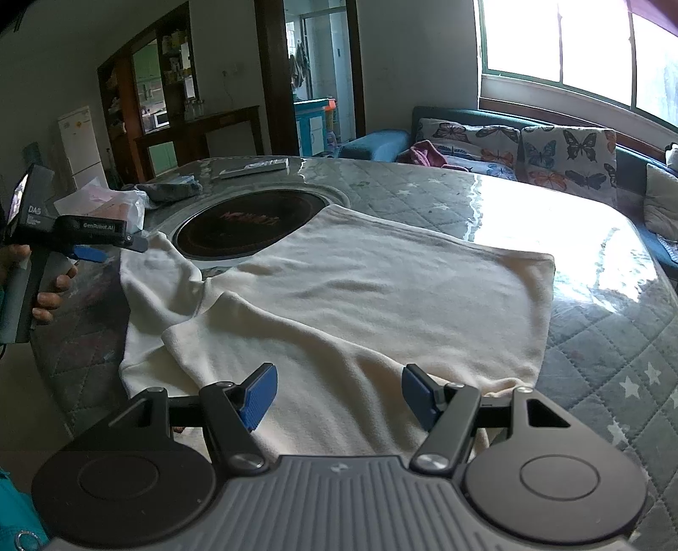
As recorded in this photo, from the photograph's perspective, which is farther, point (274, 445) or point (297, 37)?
point (297, 37)

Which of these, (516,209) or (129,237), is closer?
(129,237)

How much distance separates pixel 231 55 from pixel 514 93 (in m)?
2.378

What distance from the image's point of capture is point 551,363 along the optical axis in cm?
18.9

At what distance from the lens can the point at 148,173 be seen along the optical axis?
115.90 inches

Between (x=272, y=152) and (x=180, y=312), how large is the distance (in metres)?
2.611

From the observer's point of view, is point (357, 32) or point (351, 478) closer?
point (351, 478)

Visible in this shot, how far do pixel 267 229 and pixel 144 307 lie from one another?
0.647 feet

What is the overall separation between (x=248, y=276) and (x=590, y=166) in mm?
1879

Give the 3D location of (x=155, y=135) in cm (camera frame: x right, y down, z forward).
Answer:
(-171.7, -148.2, 229.3)

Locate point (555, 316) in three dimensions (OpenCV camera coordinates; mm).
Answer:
(187, 19, 226)

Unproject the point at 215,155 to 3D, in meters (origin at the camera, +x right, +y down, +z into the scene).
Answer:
(-1.182, -1.330, 2.631)

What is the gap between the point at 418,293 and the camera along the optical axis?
0.257 m

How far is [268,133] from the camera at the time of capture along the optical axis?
2.403 meters

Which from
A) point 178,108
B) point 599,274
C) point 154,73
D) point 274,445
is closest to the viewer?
point 274,445

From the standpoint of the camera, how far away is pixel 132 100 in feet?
10.254

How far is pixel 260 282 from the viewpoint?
0.289 metres

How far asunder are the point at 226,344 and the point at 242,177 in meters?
0.518

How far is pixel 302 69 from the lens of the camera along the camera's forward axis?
3306mm

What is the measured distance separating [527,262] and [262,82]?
2.640m

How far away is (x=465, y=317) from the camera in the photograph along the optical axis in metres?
0.230

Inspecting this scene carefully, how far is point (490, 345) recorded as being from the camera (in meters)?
0.204

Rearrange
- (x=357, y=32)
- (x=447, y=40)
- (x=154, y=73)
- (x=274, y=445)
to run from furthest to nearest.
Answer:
(x=154, y=73) → (x=357, y=32) → (x=447, y=40) → (x=274, y=445)
